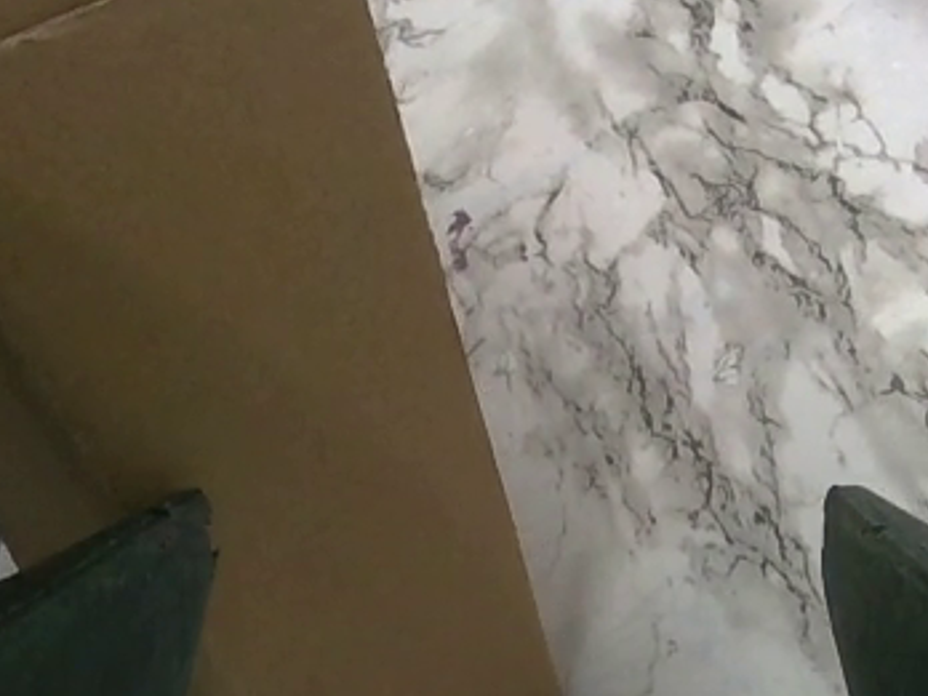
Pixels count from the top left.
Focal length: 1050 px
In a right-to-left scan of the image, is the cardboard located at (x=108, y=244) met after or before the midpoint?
after
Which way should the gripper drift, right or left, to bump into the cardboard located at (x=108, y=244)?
left
